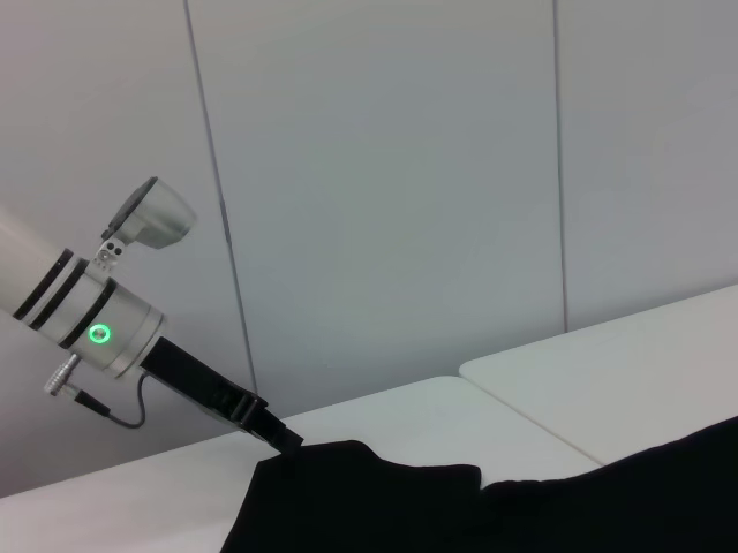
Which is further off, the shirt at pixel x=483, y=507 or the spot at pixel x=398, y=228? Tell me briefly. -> The spot at pixel x=398, y=228 is the farther one.
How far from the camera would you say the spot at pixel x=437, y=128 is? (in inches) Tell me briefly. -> Approximately 30.5 inches.
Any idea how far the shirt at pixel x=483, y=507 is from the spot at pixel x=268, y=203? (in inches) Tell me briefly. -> They're about 15.1 inches apart.
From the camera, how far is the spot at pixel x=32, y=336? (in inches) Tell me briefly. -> Depth: 27.8 inches.
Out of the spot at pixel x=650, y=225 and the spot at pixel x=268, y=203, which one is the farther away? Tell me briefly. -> The more distant is the spot at pixel x=650, y=225.
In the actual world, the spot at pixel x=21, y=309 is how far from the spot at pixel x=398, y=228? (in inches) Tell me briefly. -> About 17.3 inches.
